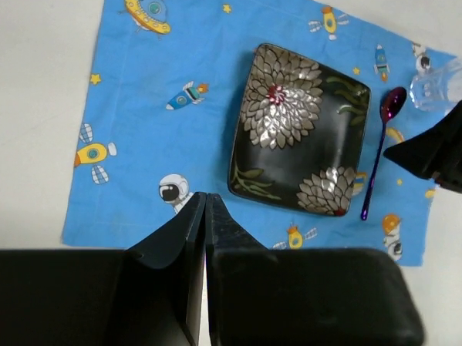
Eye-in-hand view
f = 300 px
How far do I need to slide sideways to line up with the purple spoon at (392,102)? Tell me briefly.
I'd say 10.7 inches to the right.
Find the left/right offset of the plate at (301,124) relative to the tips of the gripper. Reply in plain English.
4.7 inches to the right to line up with the plate at (301,124).
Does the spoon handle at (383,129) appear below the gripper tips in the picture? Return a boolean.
False.
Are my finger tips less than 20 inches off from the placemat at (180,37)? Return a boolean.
True
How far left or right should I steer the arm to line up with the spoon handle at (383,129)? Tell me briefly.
10.4 inches to the right, roughly.
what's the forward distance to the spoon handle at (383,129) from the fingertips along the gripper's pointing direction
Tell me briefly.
Estimated 9.9 inches.
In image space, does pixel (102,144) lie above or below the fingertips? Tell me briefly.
Pixel (102,144) appears above the fingertips in the picture.
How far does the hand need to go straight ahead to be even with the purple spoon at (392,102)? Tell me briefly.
10.9 inches.
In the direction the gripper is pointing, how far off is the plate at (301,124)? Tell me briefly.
Roughly 8.5 inches.
